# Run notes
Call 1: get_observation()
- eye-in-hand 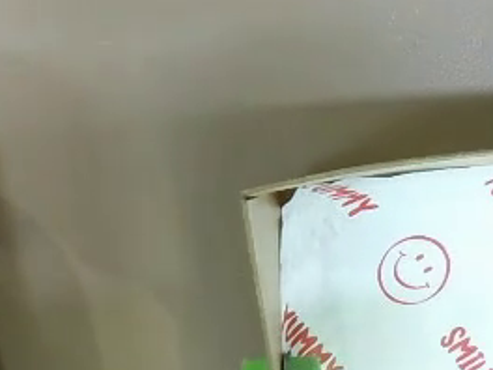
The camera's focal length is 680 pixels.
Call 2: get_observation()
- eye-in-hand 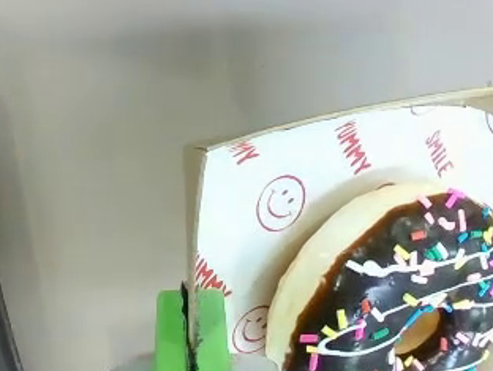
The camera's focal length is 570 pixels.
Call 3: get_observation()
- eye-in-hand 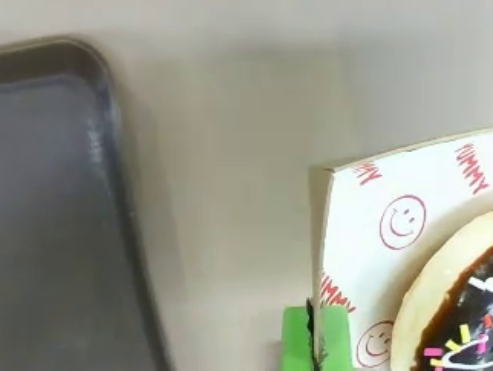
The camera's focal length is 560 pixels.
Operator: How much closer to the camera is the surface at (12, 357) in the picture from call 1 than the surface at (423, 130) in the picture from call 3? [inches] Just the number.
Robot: 8
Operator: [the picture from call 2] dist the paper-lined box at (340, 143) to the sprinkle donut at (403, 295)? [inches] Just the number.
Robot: 2
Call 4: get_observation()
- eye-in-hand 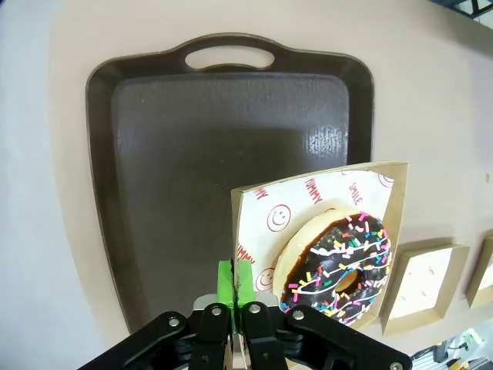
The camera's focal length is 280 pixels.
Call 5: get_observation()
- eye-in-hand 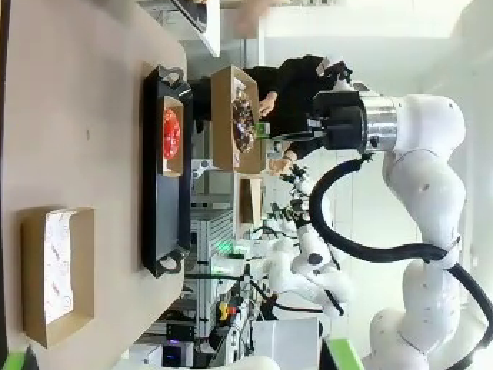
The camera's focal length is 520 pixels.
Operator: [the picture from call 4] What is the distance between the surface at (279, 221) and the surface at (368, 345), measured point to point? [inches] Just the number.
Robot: 4
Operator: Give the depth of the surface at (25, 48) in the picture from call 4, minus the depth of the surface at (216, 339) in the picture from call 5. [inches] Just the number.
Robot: -102
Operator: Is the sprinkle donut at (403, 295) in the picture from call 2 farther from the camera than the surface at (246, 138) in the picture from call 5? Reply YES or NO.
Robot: NO.
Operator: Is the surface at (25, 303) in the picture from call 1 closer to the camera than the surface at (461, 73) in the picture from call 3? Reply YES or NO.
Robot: YES.
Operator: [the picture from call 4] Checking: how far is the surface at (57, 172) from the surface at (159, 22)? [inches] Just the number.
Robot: 8
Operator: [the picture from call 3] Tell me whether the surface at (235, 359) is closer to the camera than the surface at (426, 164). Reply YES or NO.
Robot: NO.
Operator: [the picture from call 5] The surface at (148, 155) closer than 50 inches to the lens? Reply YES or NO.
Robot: YES.
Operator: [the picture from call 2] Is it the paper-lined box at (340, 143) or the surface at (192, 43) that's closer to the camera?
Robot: paper-lined box at (340, 143)
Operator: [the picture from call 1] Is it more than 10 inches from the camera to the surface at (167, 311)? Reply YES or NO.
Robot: NO.
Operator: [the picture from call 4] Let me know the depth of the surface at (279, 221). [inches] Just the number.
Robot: 6
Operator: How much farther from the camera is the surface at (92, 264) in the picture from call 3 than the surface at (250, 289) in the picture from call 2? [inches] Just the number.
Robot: 8
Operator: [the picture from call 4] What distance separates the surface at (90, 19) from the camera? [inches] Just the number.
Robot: 9
